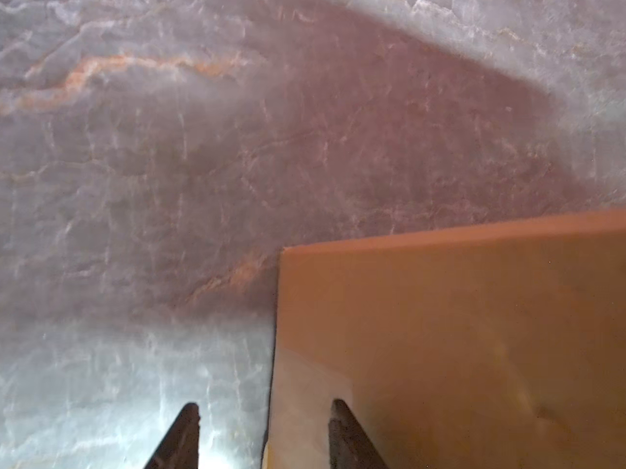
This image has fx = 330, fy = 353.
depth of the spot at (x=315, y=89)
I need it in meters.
0.192 meters
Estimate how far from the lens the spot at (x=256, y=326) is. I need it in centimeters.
16.4 centimeters
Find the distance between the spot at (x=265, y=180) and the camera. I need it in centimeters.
17.3 centimeters
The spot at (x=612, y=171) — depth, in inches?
13.0 inches
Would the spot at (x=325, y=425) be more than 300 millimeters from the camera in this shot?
no
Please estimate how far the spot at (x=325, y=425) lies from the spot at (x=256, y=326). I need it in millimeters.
57 millimeters
